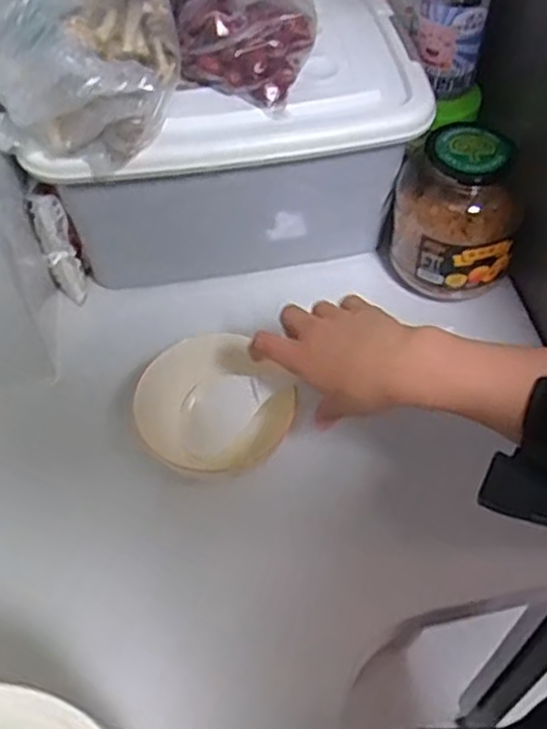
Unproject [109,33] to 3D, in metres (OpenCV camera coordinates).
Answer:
(-0.132, -0.266, 0.599)

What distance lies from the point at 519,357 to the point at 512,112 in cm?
40.5

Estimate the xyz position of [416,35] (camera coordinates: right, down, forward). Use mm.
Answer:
(142, -326, 725)

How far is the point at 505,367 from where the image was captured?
1.558ft

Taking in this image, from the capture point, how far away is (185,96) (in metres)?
0.69

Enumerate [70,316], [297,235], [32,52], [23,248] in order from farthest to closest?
[297,235], [70,316], [23,248], [32,52]

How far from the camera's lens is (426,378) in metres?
0.50

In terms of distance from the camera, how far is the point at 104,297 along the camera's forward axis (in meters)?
0.82

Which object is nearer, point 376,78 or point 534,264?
point 376,78

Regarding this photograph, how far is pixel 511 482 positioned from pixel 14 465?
1.481ft

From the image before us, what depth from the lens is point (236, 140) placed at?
65.6 cm

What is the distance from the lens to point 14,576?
0.68m

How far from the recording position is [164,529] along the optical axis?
2.275 feet

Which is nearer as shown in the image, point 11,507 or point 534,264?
point 11,507

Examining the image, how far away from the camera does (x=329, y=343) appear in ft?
1.80

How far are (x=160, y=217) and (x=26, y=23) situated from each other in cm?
33.7

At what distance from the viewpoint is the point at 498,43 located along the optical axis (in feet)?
2.43

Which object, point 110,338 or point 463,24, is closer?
point 463,24

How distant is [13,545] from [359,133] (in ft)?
1.53

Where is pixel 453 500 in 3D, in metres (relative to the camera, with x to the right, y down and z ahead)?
(0.161, 0.120, 0.690)

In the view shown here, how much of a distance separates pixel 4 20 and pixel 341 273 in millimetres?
410

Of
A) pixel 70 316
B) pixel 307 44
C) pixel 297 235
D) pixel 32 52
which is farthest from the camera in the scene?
pixel 297 235

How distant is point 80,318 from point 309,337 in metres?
0.34
